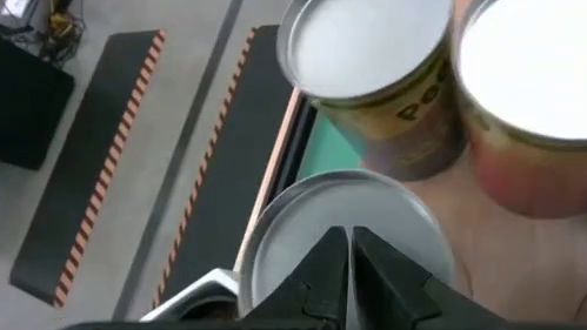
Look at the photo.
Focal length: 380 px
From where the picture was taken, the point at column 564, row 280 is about 161 mm away.
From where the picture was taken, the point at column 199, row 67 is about 1872 mm away.
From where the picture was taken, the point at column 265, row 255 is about 127 mm away.
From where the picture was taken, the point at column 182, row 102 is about 1844 mm away.
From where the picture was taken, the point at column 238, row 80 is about 1687 mm away.
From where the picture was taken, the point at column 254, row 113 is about 1577 mm away.
